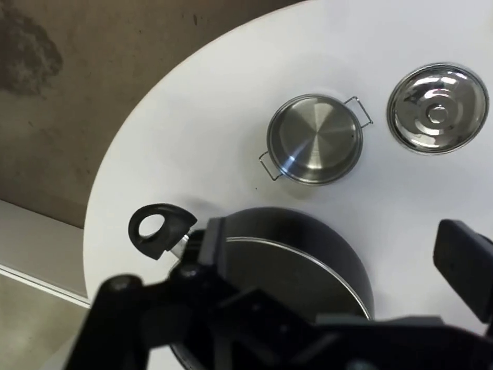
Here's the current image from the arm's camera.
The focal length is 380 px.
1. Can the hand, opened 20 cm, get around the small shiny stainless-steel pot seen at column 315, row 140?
yes
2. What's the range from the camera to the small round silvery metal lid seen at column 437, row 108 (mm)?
396 mm
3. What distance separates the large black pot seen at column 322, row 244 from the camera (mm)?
413 mm
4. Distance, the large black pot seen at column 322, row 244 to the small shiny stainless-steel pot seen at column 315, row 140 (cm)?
11.8 cm
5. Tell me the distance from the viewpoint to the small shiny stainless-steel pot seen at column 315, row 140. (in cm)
43.8 cm
